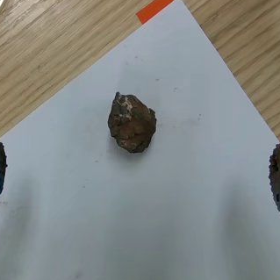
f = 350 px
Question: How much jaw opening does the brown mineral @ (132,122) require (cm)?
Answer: 2.1 cm

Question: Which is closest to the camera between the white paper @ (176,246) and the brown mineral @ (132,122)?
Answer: The brown mineral

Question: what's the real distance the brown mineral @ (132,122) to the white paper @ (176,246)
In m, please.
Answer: 0.069 m

